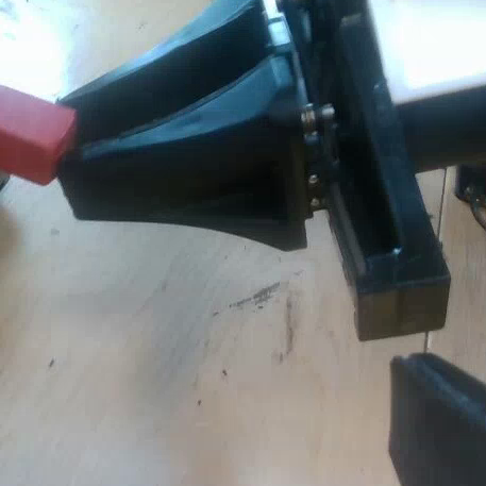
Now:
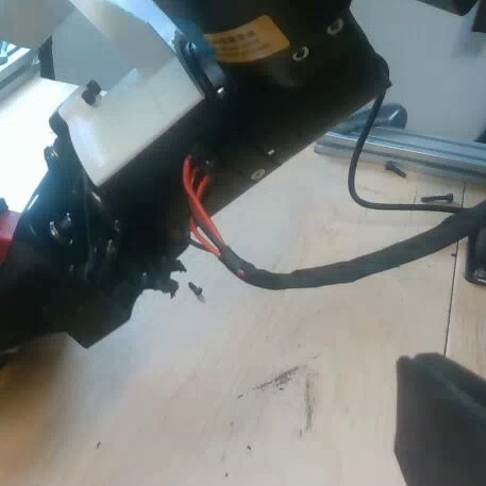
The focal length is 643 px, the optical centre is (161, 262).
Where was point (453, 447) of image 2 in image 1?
on the gripper
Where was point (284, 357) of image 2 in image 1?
[264, 272]
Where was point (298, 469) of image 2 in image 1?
[278, 398]
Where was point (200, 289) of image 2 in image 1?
hidden
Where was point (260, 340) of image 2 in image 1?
[237, 251]
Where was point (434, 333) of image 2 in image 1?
hidden
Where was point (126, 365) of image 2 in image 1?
[84, 271]
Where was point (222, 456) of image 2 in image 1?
[195, 381]
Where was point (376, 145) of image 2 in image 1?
hidden
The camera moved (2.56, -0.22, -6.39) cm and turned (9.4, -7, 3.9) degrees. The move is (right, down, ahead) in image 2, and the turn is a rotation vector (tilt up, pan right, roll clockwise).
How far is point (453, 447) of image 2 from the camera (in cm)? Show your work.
Same point in image 1: it moves with the camera, so can't triangulate
Depth by eye: about 10.0 cm
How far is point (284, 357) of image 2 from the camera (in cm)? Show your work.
Same point in image 1: (264, 272)
Lens distortion: small
Corrected for the turn = (264, 272) rotated by (-9.4, 7, -3.9) degrees = (353, 370)
Disparity in x = 353 - 284 = 69 px
Pixels from centre = 353 - 161 = 192 px
Depth = (focal length * move right - pixels from centre * move ahead) / disparity = (643 * 2.56 - 192 * (-6.39)) / 69 = (1646.08 - (-1226.88)) / 69 = 2872.96 / 69 = 41.6 cm
